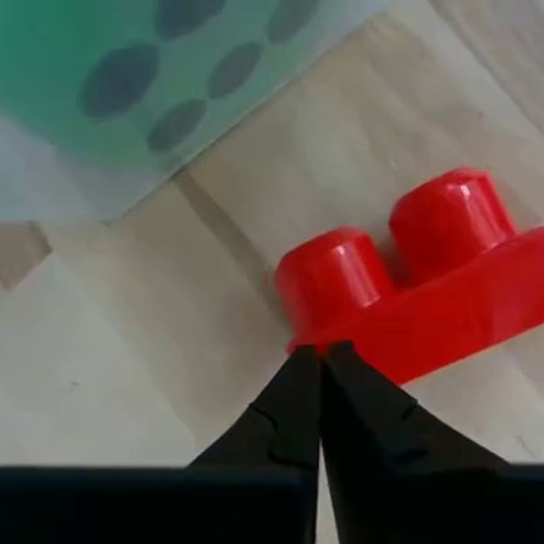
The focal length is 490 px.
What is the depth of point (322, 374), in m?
0.089
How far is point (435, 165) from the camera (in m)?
0.136
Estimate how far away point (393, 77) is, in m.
0.138
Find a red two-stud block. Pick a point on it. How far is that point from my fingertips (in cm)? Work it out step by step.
Where the fingertips would meet: pixel (317, 362), depth: about 11.0 cm
Red two-stud block: pixel (490, 281), depth: about 10.8 cm
Ahead = object depth - fingertip depth = 10.8 - 11.0 = -0.2 cm
Right of the fingertips: about 3.8 cm
Down from the fingertips: about -1.8 cm
Straight-line distance = sqrt(ahead^2 + right^2 + down^2) = sqrt((-0.2)^2 + 3.8^2 + (-1.8)^2) = 4.2 cm
